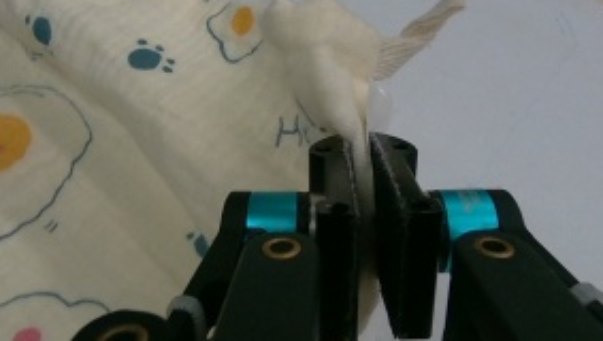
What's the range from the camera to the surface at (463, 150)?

20.7 cm

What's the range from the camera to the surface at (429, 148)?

20.7 cm

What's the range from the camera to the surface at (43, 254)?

17.5 cm

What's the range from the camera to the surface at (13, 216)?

18.4 cm

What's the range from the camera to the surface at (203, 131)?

14.5 cm

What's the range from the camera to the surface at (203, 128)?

14.5 cm

